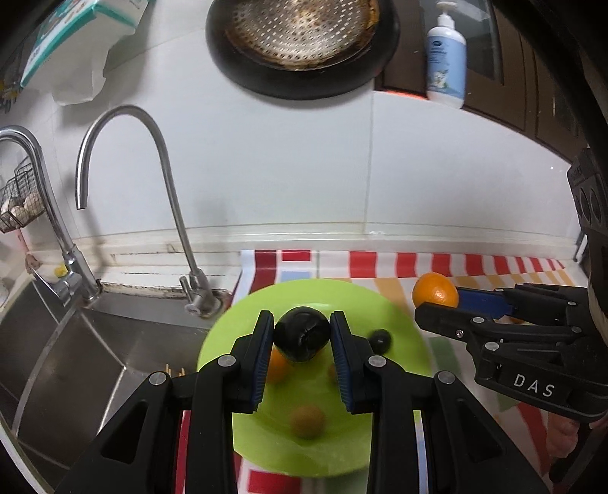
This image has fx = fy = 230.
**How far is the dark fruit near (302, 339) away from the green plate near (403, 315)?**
6.6 inches

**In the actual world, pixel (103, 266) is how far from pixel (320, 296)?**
17.7 inches

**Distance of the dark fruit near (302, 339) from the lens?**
4.3 inches

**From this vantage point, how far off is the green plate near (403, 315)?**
9.2 inches

